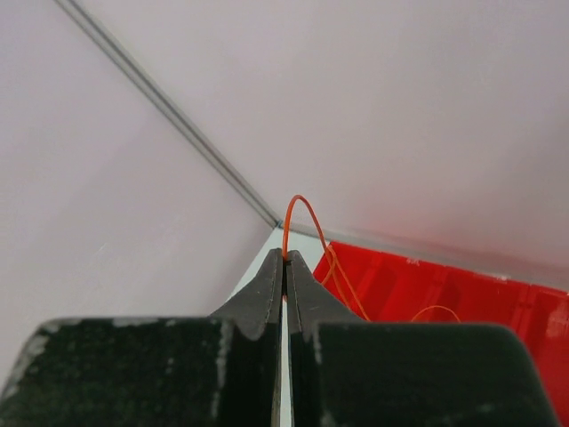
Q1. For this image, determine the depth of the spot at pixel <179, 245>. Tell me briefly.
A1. Roughly 86.4 cm from the viewpoint.

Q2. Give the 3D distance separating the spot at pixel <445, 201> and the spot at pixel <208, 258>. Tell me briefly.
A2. Straight line: 61.8 cm.

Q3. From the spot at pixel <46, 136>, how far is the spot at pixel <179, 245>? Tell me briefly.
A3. Approximately 36.2 cm.

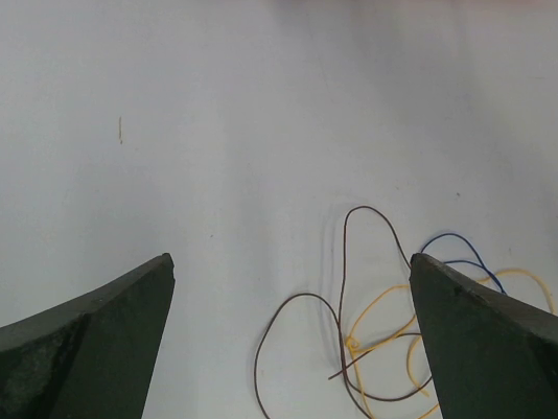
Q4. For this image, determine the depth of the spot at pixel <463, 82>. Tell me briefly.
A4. Roughly 45.4 cm from the viewpoint.

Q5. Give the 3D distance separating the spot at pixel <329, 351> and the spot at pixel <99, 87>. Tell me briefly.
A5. Straight line: 31.0 cm.

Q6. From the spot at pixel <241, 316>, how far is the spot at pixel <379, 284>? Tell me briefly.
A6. Approximately 13.1 cm.

